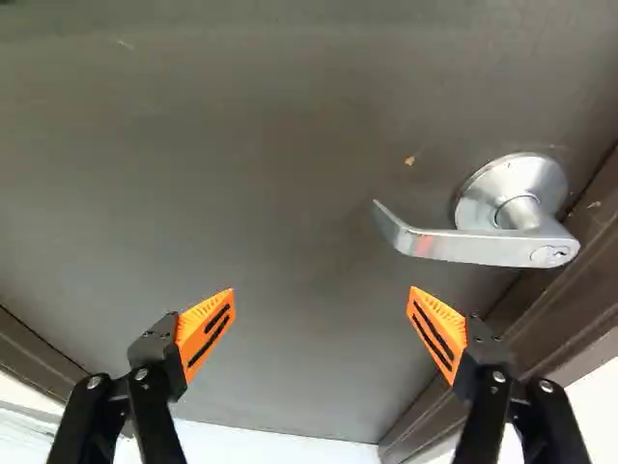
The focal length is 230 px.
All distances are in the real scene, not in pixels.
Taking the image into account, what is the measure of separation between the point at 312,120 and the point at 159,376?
188mm

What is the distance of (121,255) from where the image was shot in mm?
297

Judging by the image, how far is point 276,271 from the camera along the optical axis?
0.29 meters

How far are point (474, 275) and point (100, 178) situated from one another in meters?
0.42

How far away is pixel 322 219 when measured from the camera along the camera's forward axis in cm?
23.5

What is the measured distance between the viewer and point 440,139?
18.0 cm

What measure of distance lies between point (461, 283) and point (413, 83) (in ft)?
0.73

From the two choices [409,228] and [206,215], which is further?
[206,215]

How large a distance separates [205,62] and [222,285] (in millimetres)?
249

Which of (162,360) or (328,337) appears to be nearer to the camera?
(162,360)

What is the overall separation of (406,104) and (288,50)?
92 millimetres

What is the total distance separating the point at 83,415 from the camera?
0.08 meters

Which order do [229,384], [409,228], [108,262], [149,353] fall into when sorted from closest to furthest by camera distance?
[149,353]
[409,228]
[108,262]
[229,384]

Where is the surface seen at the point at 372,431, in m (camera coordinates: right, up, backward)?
(0.166, -0.574, -0.683)

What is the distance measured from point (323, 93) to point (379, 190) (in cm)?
9.2

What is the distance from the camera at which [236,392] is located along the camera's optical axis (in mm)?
573

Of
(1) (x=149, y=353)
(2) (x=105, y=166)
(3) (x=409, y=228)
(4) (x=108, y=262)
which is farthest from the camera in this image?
(4) (x=108, y=262)

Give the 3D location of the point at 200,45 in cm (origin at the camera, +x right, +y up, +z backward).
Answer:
(-8.2, 13.8, -15.7)

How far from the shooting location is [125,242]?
281mm

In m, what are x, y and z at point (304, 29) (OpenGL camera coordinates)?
(-0.008, 0.140, -0.147)

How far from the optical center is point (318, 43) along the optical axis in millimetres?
151

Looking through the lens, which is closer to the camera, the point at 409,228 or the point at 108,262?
the point at 409,228

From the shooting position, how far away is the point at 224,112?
183 mm
